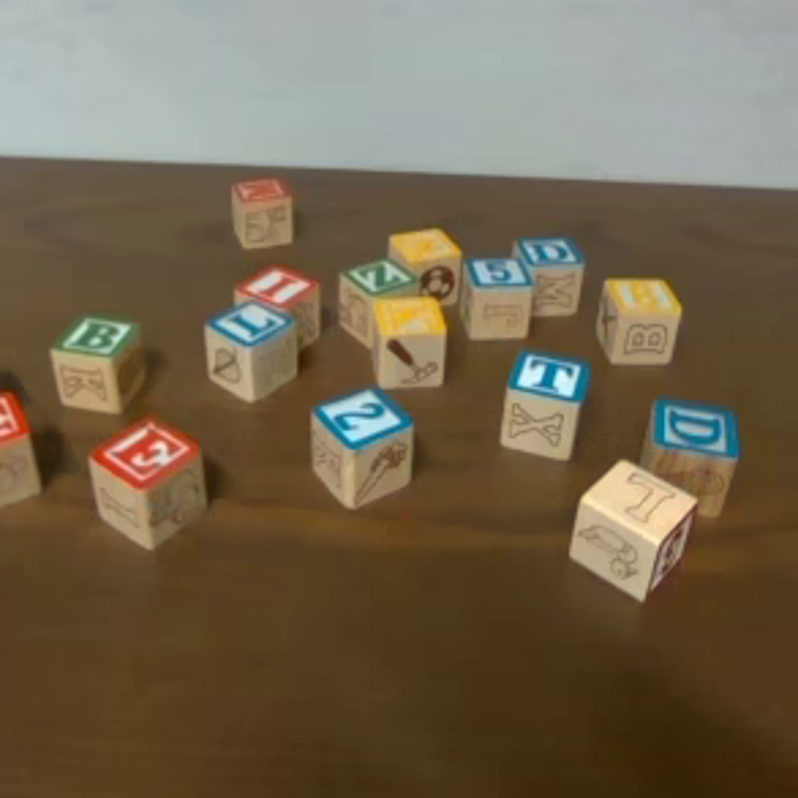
Which side of the blue-lettered cube at x=363, y=431, right or left in the camera view, faces away from the red-lettered cube at x=145, y=464?
right
Leave the leftmost of the two items and take the other. Which one gets taken, the blue-lettered cube at x=363, y=431 or the red-lettered cube at x=145, y=464?
the blue-lettered cube
